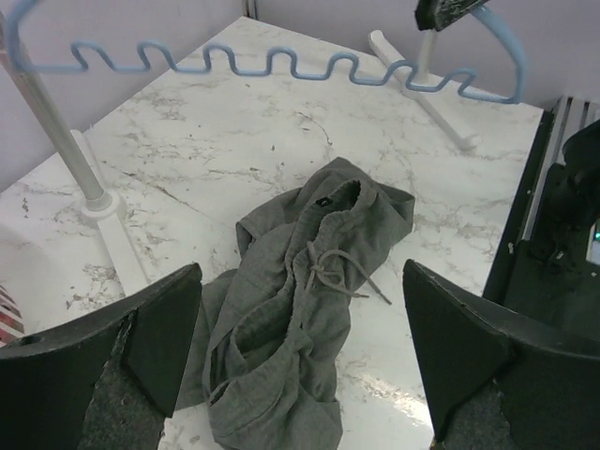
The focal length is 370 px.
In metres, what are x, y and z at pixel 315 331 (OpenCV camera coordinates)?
(0.012, 0.123, 0.429)

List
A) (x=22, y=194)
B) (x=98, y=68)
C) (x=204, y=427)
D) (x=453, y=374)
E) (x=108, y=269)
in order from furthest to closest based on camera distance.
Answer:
(x=98, y=68), (x=22, y=194), (x=108, y=269), (x=204, y=427), (x=453, y=374)

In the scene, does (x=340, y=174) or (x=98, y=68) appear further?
(x=98, y=68)

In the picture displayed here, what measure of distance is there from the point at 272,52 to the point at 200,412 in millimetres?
709

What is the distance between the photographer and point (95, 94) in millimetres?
654

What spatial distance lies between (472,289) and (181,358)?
0.443 m

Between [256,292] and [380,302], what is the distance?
0.167 metres

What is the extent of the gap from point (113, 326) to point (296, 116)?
2.075 feet

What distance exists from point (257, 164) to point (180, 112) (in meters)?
0.206

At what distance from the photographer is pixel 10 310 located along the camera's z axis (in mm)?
414

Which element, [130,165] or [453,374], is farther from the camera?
[130,165]

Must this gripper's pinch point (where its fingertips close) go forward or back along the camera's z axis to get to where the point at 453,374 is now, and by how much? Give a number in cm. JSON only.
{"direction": "back", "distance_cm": 5.0}

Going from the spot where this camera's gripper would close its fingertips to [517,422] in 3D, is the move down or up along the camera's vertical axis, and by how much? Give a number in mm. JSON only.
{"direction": "down", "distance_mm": 19}

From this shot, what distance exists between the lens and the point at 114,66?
0.667 meters

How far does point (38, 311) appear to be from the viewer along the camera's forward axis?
1.523ft

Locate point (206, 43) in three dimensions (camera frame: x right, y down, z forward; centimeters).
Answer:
(-22.4, -41.5, 82.7)

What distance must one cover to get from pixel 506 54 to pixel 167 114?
659 mm

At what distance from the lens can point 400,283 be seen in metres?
0.487

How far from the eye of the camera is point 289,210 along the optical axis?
51.2 centimetres

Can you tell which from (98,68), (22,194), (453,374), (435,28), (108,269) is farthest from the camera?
(98,68)

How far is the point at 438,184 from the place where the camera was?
58.3 cm

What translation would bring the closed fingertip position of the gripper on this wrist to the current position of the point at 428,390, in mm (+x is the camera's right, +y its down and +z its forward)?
(42, 35, -30)

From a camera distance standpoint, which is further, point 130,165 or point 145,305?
point 130,165

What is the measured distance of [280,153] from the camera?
623 mm

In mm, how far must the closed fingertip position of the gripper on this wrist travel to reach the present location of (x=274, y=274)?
275

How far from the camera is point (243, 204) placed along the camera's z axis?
0.560m

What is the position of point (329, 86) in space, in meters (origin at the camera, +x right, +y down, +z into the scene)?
(0.048, -0.278, 0.728)
